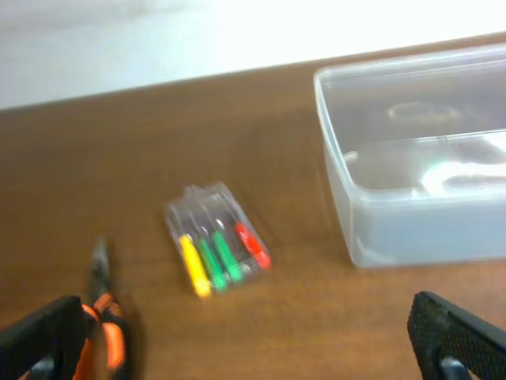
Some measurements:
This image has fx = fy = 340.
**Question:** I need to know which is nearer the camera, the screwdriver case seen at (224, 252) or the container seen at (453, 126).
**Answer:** It looks like the screwdriver case is nearer.

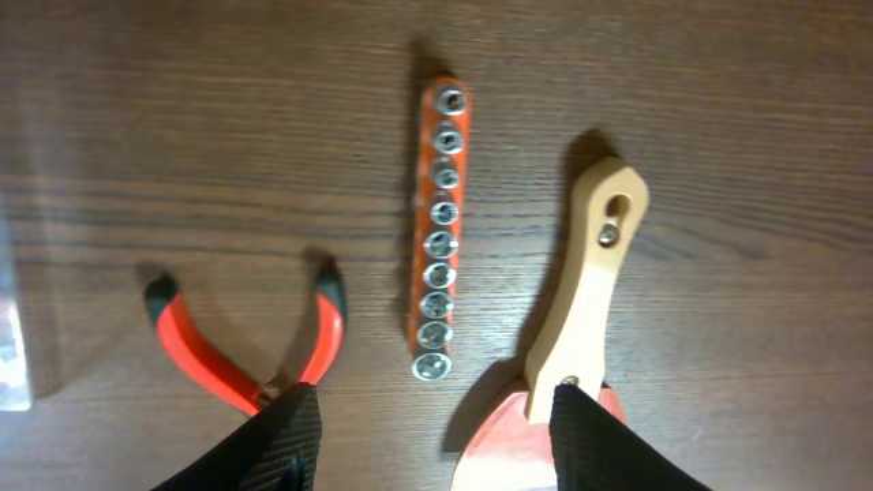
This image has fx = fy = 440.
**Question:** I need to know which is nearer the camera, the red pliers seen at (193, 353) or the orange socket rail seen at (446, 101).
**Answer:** It looks like the orange socket rail is nearer.

